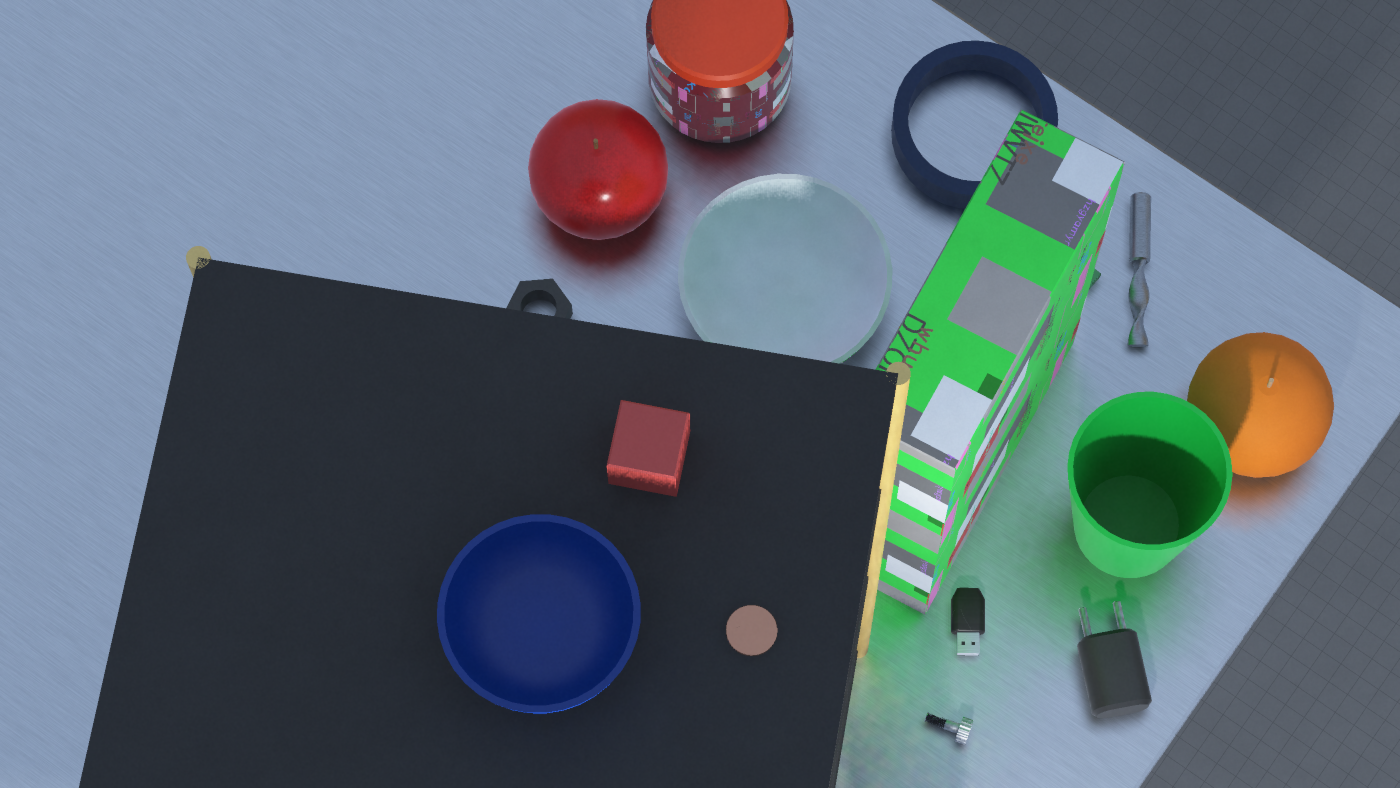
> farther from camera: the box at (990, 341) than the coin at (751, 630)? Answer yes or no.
Yes.
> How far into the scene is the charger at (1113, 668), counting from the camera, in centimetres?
Its depth is about 208 cm.
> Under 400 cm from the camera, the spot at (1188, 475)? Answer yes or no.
Yes.
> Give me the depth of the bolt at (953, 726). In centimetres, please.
About 209 cm from the camera.
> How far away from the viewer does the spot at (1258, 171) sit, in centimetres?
The depth is 294 cm.
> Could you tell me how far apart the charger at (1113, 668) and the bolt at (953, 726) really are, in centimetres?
My estimate is 9 cm.
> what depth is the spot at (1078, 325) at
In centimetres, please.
Depth: 213 cm.
